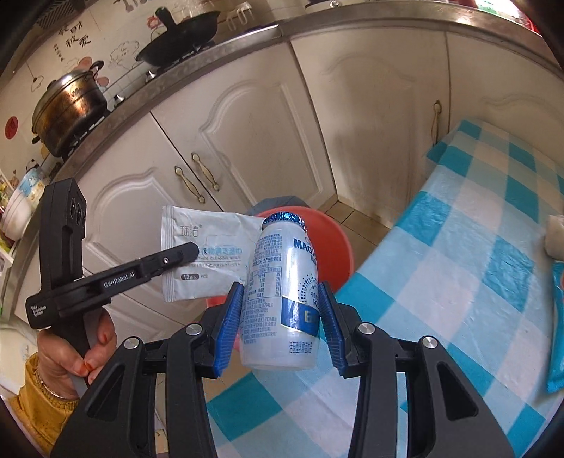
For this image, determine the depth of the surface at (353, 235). Roughly 86 centimetres.
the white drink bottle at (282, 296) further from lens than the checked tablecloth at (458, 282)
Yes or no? no
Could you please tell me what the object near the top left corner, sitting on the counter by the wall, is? It is a metal cooking pot with a lid.
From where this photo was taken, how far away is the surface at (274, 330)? Somewhere near 9 centimetres.
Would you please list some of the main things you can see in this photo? Bottle, gripper, white packet, table, cupboards, pot, pan, hand
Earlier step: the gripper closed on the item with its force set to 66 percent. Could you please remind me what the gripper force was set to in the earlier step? 66 percent
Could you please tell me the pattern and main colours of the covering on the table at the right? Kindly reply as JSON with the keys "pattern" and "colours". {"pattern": "checked", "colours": ["blue", "white"]}
